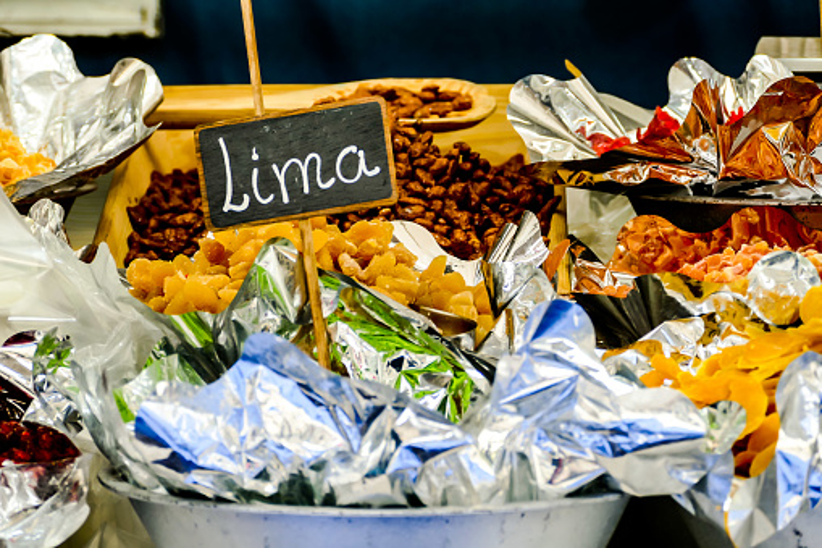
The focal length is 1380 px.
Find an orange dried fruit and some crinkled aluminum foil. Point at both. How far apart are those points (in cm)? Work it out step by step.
Orange dried fruit: pixel (750, 401), depth ≈ 101.2 cm
Crinkled aluminum foil: pixel (417, 446), depth ≈ 97.1 cm
Offset in the image plane ≈ 24.6 cm
Depth offset = 101.2 − 97.1 = 4.1 cm
Total distance = √(offset in the image plane² + depth offset²) = √(24.6² + 4.1²) = 24.9 cm
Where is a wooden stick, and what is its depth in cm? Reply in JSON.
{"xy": [314, 293], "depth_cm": 108.2}
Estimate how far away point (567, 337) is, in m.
0.996
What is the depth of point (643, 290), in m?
1.193
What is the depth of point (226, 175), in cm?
107.4
